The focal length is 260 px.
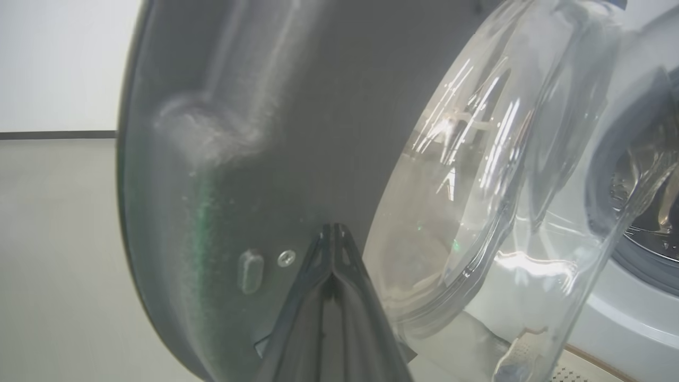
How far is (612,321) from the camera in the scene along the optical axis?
39.8 centimetres

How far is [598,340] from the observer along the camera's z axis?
0.404m

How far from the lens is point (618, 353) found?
15.39 inches
